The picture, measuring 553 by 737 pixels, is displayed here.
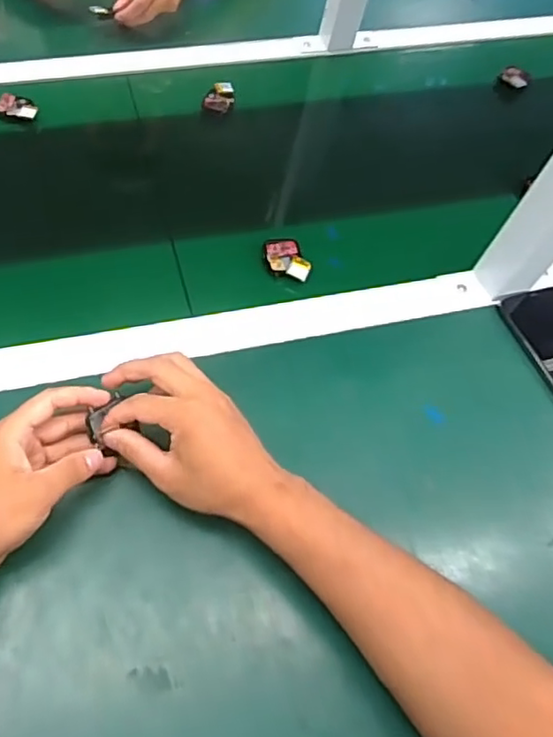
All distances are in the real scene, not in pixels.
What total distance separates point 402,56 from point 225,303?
1.526 feet

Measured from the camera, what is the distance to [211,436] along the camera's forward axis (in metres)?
0.42

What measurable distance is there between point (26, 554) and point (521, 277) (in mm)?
491

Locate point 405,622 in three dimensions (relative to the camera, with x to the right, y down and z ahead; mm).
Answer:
(71, 146, 413)

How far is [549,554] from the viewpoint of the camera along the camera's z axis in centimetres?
52.0

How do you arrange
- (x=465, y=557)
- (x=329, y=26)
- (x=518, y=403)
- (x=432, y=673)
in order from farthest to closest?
1. (x=329, y=26)
2. (x=518, y=403)
3. (x=465, y=557)
4. (x=432, y=673)

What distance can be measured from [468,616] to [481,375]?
0.22 m

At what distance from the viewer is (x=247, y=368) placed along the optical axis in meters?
0.56

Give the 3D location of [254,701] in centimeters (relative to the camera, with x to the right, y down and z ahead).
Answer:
(-2.0, 20.8, 43.6)

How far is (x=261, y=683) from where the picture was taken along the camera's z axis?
0.44 metres

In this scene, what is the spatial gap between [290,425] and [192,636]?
186mm

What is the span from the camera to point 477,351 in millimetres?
582

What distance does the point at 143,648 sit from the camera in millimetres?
434

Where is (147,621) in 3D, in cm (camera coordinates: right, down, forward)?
(-9.3, 16.8, 44.1)

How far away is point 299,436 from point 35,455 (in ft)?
0.74

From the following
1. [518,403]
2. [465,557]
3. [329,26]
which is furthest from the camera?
[329,26]

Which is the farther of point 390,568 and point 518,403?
point 518,403

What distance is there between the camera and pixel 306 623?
45.8cm

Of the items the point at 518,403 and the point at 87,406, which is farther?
the point at 518,403

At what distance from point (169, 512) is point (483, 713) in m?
0.22

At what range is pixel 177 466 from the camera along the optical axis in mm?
425

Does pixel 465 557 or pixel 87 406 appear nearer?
pixel 87 406

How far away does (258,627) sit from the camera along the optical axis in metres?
0.45
